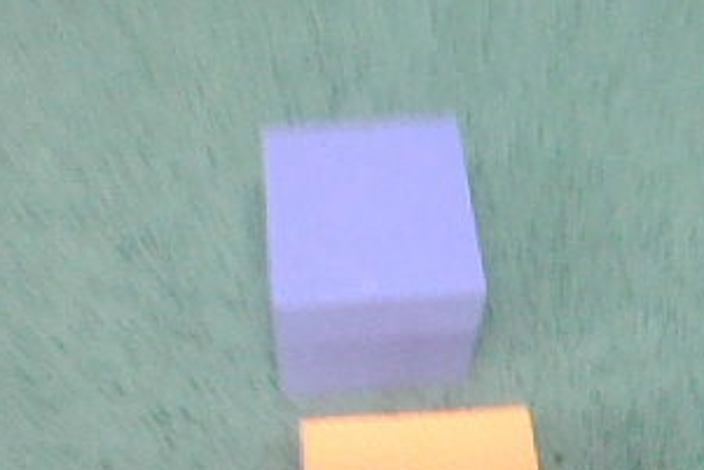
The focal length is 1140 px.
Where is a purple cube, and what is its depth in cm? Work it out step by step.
Location: (375, 253)
Endpoints: (271, 262), (478, 246)
Span in the image = √((478 − 271)² + (262 − 246)²) = 208 px
Physical span ≈ 5.9 cm
Distance = focal length × physical span ÷ span in the image = 1140 × 5.9 ÷ 208 = 32.3 cm
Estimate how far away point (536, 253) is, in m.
0.394
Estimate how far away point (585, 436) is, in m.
0.357
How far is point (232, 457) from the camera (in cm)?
35.2
